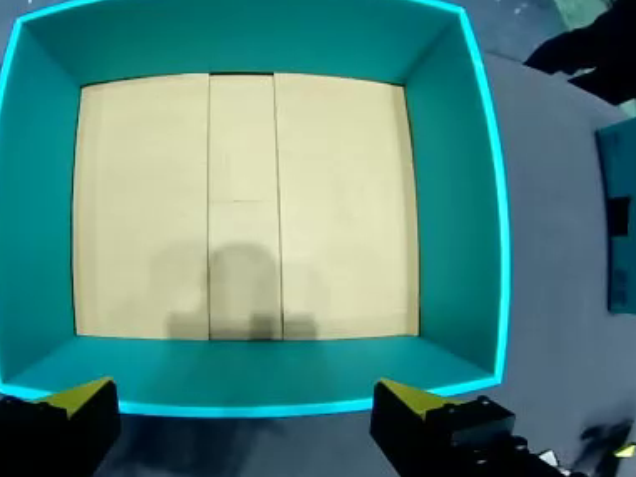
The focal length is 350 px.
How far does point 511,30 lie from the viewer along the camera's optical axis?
1.251 meters

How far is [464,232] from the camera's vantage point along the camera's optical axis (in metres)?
0.277

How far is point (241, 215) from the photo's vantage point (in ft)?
1.069

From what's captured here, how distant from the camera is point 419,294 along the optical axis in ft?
1.164

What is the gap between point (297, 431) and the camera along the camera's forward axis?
33.2 cm

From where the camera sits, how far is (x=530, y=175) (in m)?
0.404

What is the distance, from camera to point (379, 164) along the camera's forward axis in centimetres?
35.5

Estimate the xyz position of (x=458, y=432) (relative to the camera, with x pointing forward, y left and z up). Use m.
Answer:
(0.065, -0.032, -0.041)

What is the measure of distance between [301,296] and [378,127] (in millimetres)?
190

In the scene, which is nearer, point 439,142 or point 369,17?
point 369,17

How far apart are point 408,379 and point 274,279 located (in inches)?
6.13

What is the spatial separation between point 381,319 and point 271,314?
11.1cm

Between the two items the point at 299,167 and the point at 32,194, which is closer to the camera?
the point at 32,194

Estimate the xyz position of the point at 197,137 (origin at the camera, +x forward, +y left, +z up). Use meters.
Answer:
(0.320, 0.114, 0.100)

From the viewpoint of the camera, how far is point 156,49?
0.878 feet

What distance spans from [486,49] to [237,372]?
153.0 centimetres

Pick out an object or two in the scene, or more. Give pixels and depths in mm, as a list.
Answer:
- teal shoebox (22, 194): 205 mm

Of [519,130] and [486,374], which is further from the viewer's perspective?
[519,130]
